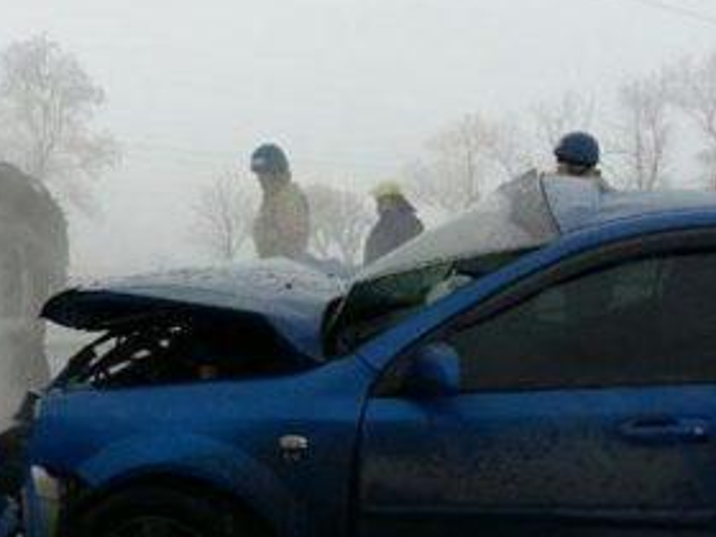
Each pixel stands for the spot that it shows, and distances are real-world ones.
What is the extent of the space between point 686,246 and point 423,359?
34.4 inches

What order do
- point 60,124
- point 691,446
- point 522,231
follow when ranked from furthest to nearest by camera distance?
point 60,124
point 522,231
point 691,446

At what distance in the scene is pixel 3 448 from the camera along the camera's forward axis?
4784mm

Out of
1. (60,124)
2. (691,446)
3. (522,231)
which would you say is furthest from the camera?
(60,124)

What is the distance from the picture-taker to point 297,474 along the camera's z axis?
3.78 meters

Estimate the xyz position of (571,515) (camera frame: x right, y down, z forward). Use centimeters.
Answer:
(63, 73, 366)

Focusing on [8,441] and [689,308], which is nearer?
[689,308]

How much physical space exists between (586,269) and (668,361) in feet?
1.22

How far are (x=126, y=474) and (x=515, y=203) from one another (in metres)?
1.82

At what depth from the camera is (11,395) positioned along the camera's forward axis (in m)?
9.29

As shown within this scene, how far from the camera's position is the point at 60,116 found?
64978 millimetres

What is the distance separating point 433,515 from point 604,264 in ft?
3.06

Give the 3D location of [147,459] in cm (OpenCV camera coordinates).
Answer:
(-67, 61, 384)

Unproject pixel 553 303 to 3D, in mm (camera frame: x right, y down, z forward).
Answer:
(594, 112, 3860)

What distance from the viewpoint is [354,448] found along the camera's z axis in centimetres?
377

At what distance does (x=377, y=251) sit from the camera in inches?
366

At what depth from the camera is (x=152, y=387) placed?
13.2 feet

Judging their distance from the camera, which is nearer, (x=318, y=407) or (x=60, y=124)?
(x=318, y=407)

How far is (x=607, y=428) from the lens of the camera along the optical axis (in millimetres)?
3679

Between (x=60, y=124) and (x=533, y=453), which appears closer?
(x=533, y=453)

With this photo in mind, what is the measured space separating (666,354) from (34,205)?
852cm

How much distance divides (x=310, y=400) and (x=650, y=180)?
214 feet

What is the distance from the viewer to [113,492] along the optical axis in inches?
153
